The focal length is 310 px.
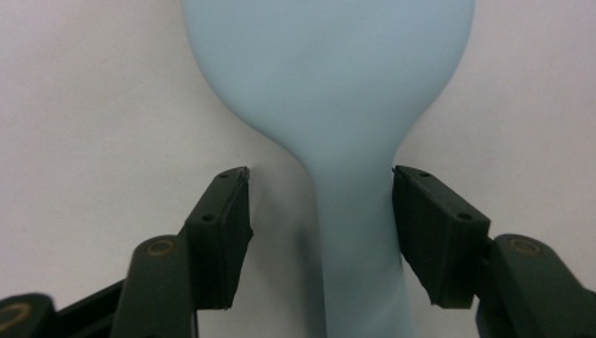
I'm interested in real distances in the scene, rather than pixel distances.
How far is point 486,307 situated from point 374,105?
1.91 inches

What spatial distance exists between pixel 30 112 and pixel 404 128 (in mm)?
131

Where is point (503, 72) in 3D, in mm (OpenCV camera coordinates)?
(76, -35, 114)

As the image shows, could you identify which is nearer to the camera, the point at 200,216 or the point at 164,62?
the point at 200,216

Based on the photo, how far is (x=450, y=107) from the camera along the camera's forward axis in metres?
0.115

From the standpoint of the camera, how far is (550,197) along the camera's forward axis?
0.117 metres

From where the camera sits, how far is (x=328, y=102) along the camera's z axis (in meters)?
0.072

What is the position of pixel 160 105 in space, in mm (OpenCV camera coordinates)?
(-51, -23, 114)

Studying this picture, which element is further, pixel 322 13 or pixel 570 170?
pixel 570 170

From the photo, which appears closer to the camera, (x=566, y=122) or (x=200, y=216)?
(x=200, y=216)

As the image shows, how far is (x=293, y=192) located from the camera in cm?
11.6

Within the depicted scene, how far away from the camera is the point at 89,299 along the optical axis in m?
0.058

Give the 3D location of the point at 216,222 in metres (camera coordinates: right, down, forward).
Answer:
(-0.017, 0.011, 0.066)

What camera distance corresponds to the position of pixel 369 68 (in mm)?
70

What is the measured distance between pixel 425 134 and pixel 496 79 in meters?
0.033

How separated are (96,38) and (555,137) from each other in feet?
0.568

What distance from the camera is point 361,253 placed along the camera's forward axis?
3.26 inches

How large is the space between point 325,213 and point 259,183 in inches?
1.63

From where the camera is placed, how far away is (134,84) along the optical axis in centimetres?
11.3

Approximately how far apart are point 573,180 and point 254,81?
125 millimetres

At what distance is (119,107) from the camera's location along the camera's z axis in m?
0.114
